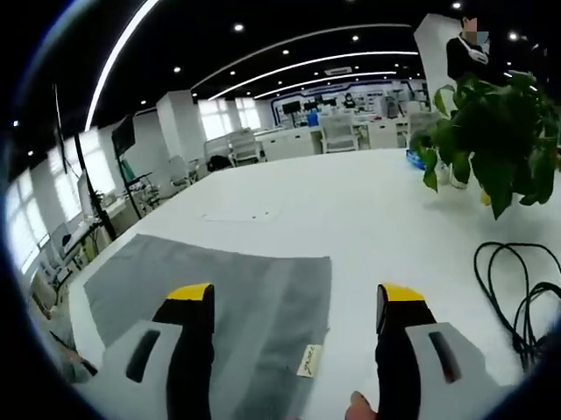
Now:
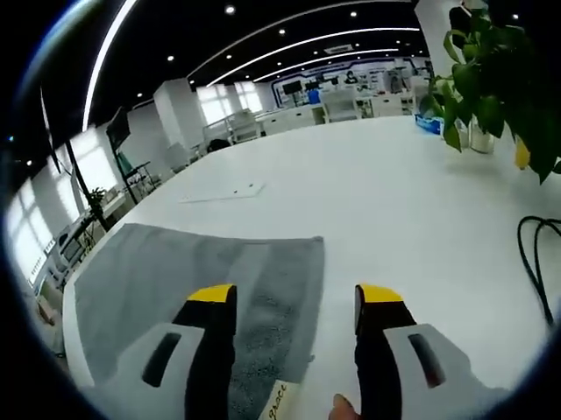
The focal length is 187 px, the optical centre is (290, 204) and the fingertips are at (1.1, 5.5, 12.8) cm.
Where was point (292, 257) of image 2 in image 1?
[307, 271]
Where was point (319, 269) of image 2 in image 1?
[328, 279]
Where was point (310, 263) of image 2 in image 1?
[321, 275]
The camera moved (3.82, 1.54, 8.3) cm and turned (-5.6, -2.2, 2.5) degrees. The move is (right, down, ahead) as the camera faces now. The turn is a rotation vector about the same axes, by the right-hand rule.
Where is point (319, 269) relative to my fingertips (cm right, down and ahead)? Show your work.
Match in image 1: (328, 279)
Lens distortion: too large to triangulate
Estimated depth ~ 16.4 cm
Right of the camera ~ 2.7 cm
Down from the camera ~ 6.1 cm
From the fingertips = (right, down, depth) - fingertips = (2.7, 6.1, 16.4) - (1.1, 5.5, 12.8) = (1.6, 0.6, 3.6) cm
Between the fingers? no
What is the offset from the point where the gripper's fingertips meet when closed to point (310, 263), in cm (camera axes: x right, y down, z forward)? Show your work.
Match in image 1: (321, 275)
Lens distortion: too large to triangulate
Estimated depth ~ 17.3 cm
Right of the camera ~ 2.0 cm
Down from the camera ~ 5.8 cm
From the fingertips = (right, down, depth) - fingertips = (2.0, 5.8, 17.3) - (1.1, 5.5, 12.8) = (0.9, 0.3, 4.5) cm
Between the fingers? no
